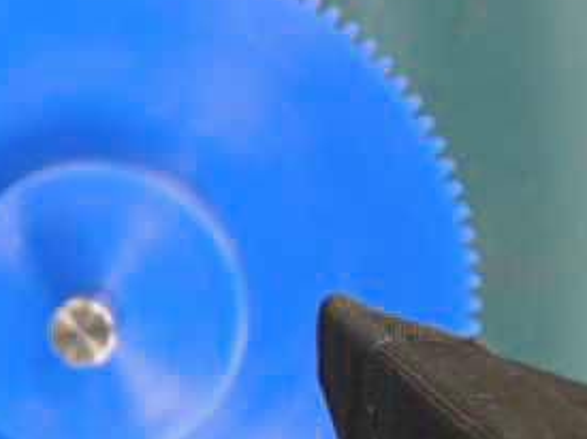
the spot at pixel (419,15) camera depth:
31.4 centimetres
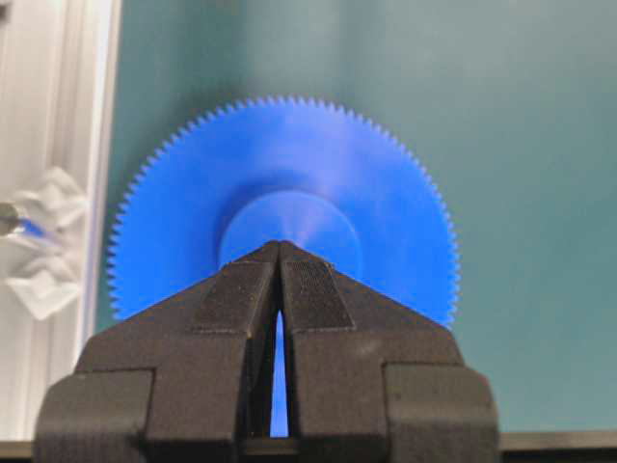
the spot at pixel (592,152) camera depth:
29.8 centimetres
